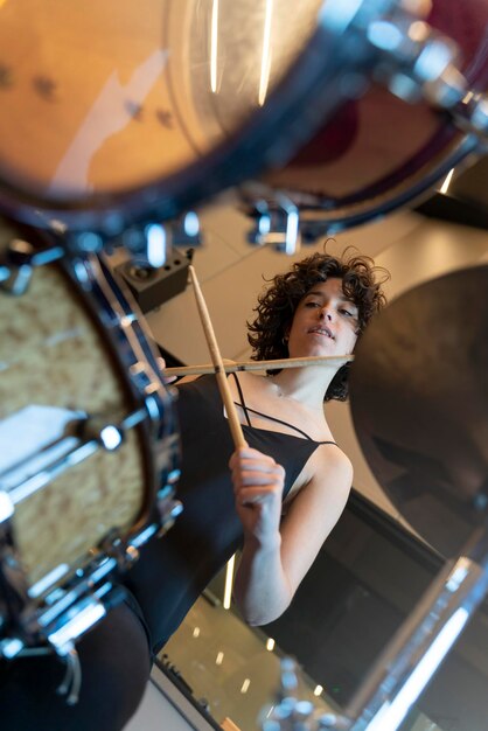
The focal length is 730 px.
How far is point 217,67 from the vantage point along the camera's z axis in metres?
0.51

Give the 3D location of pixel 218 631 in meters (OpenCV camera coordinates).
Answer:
(-0.04, 0.42, 1.15)

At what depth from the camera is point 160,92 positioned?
1.59 feet

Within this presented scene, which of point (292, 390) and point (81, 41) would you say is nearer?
point (81, 41)

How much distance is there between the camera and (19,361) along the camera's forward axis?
0.49 m

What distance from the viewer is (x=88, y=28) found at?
0.50m

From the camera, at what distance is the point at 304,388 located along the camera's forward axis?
1.08m

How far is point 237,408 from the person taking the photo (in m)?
1.02

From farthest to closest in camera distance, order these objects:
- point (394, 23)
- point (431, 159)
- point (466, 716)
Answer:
point (466, 716)
point (431, 159)
point (394, 23)

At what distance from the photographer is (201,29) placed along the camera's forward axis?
1.64ft

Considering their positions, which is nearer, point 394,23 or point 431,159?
point 394,23

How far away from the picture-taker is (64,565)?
0.56 meters

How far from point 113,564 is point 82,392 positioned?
148 mm

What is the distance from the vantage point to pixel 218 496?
2.93 feet

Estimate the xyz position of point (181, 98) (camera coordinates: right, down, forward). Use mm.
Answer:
(-42, -178, 486)

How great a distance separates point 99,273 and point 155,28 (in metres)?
0.17

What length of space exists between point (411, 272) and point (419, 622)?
133cm

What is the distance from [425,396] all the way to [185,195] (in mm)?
245

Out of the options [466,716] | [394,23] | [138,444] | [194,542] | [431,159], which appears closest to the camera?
[394,23]

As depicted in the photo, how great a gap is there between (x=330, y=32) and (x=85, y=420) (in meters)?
0.31

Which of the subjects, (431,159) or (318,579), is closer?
(431,159)

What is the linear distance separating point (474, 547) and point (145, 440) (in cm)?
25

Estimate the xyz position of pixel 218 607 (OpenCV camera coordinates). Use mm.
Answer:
(-40, 387, 1160)
